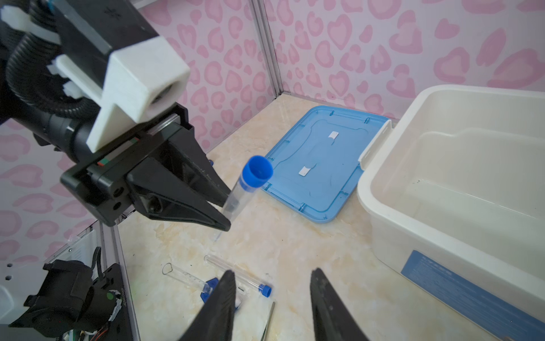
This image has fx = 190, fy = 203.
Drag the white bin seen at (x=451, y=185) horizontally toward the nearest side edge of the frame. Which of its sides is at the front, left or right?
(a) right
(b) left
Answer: (a) right
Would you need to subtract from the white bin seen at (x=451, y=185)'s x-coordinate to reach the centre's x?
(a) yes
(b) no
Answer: (a) yes
